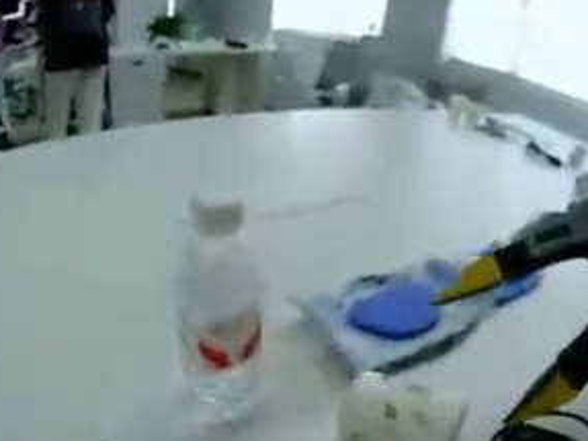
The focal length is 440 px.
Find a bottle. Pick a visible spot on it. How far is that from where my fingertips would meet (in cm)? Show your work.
Where the fingertips would meet: at (330, 439), depth: about 12.4 cm
Bottle: at (218, 271), depth: about 25.6 cm
Forward = object depth - fingertip depth = 25.6 - 12.4 = 13.2 cm
Right of the fingertips: about -7.0 cm
Down from the fingertips: about -5.0 cm
Distance = sqrt(forward^2 + right^2 + down^2) = sqrt(13.2^2 + (-7.0)^2 + (-5.0)^2) = 15.8 cm
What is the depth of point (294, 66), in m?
3.384
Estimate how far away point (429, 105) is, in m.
2.196
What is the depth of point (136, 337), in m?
0.384
